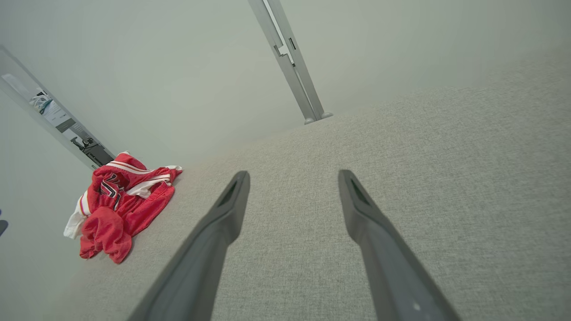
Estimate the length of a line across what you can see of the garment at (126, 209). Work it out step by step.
Physical size ≈ 14.9 cm
Edge pixels: (87, 188), (151, 223)
Size in pixels = √((151 − 87)² + (223 − 188)²) = 73 px
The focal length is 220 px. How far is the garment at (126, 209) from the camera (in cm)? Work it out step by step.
Depth = focal length × physical size ÷ size in pixels = 220 × 14.9 ÷ 73 = 44.9 cm
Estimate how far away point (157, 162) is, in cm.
109.8
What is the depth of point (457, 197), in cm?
19.4
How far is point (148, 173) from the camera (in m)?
0.510
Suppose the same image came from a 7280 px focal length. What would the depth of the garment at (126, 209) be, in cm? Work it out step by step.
Depth = focal length × physical size ÷ size in pixels = 7280 × 14.9 ÷ 73 = 1485.9 cm
